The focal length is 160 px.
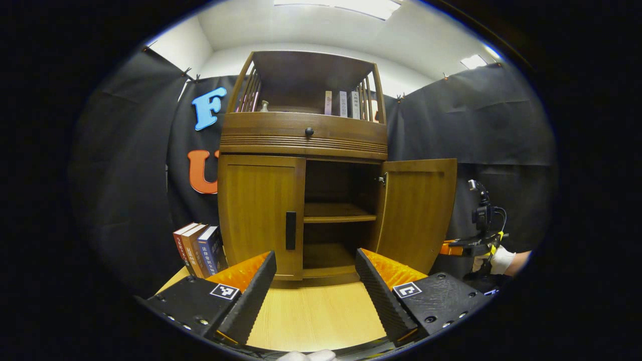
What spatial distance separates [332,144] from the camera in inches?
18.28

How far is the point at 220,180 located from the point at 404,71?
1911 mm

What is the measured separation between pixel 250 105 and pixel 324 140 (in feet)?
1.444

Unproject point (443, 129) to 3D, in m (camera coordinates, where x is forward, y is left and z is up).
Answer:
(0.743, -0.800, 0.384)

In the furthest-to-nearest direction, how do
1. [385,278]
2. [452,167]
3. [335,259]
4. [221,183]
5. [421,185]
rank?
[335,259] > [221,183] > [421,185] > [452,167] > [385,278]

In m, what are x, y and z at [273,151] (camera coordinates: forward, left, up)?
(0.434, 0.127, 0.099)

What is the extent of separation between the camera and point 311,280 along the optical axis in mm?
575

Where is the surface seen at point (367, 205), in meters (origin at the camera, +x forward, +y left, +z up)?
(0.604, -0.193, -0.104)

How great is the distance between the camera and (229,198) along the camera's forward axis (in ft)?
1.383

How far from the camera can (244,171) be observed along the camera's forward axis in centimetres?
42.4

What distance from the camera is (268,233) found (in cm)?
45.4

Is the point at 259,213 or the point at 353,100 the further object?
the point at 353,100

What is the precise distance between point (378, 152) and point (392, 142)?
0.718 m

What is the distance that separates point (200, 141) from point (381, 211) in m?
1.043

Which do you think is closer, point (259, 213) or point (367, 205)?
point (259, 213)

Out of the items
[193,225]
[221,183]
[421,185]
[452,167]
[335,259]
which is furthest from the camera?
[335,259]

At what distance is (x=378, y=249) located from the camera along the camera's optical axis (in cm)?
49.1

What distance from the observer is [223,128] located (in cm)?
40.5

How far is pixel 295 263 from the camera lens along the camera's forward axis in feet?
1.578

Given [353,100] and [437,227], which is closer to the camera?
[437,227]

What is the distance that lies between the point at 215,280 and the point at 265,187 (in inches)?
14.80

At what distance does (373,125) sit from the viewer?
48.7cm

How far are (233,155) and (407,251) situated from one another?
59.0 cm
